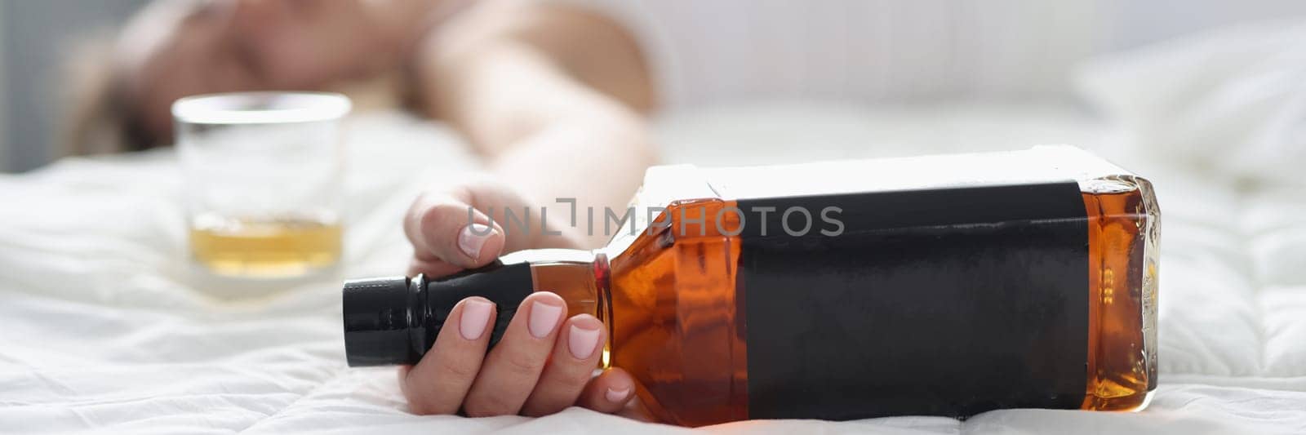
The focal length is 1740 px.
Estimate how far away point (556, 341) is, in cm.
58.2
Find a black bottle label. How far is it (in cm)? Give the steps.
Position in the image: (917, 302)
Opposite edges: (744, 315), (1087, 289)
Size in pixels = sqrt((1087 - 744)^2 + (315 - 289)^2) = 344 px
Real size: about 11.2 cm
Distance = focal length * real size / size in pixels = 1740 * 11.2 / 344 = 56.7 cm
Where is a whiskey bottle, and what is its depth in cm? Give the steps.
Position in the image: (846, 290)
Opposite edges: (350, 310), (1153, 277)
Size in pixels = sqrt((1153 - 350)^2 + (310 - 277)^2) = 804 px
Real size: about 26.4 cm
Distance = focal length * real size / size in pixels = 1740 * 26.4 / 804 = 57.1 cm
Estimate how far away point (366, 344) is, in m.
0.575
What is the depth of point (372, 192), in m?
0.975
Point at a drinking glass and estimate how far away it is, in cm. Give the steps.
Position in the image: (263, 180)
Opposite edges: (250, 93), (277, 277)
Size in pixels = sqrt((277 - 250)^2 + (277 - 93)^2) = 186 px
Real size: about 8.9 cm
Distance = focal length * real size / size in pixels = 1740 * 8.9 / 186 = 83.3 cm
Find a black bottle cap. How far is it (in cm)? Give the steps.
Position in the image: (422, 310)
Opposite edges: (345, 333), (532, 278)
Size in pixels = sqrt((532 - 345)^2 + (333 - 278)^2) = 195 px
Real size: about 6.5 cm
Distance = focal length * real size / size in pixels = 1740 * 6.5 / 195 = 58.0 cm
